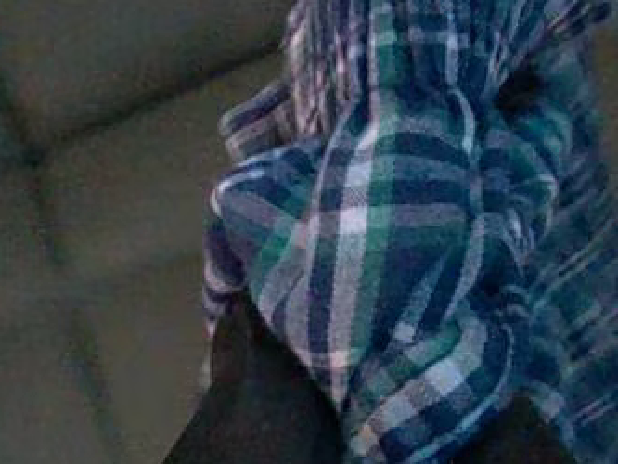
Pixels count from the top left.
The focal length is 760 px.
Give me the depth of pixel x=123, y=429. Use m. 0.502
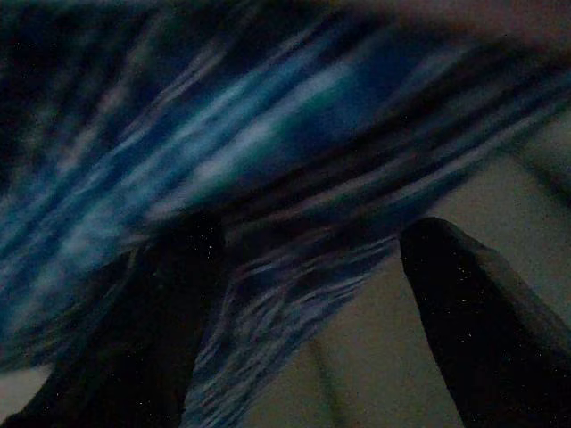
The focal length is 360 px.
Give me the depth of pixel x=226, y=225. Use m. 0.096
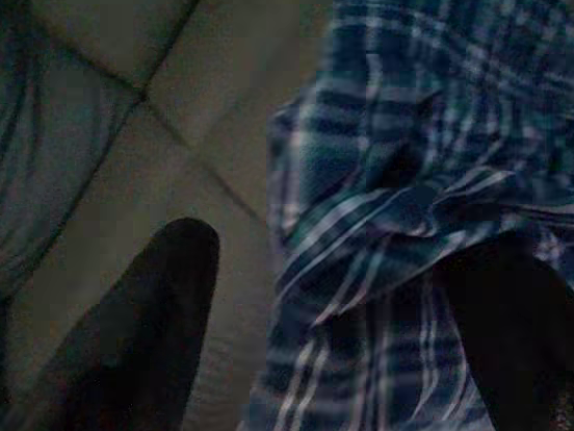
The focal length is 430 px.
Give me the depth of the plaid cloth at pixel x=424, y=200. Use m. 0.080
